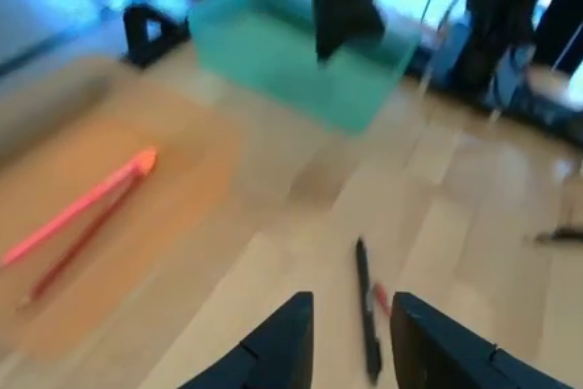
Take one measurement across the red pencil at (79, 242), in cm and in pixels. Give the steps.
Actual size ≈ 15.6 cm
Opposite edges: (23, 306), (139, 176)
Apparent size = sqrt((139 - 23)^2 + (306 - 176)^2) = 174 px
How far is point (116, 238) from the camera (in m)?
0.38
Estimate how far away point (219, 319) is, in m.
0.36
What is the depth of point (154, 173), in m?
0.43
